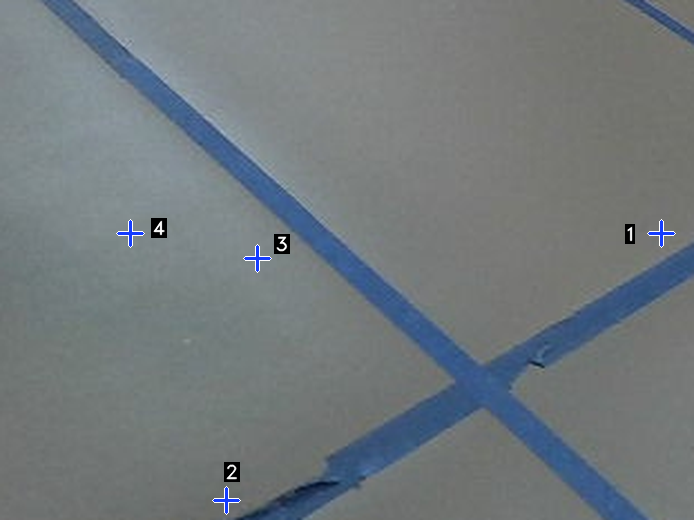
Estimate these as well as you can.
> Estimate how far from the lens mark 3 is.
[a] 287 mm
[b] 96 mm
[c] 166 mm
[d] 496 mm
[a]
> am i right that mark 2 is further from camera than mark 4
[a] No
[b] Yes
[a]
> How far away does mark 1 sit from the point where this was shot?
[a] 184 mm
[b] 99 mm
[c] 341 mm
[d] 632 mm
[c]
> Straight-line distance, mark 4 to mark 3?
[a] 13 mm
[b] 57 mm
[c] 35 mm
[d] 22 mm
[c]
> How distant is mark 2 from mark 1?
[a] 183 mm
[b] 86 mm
[a]
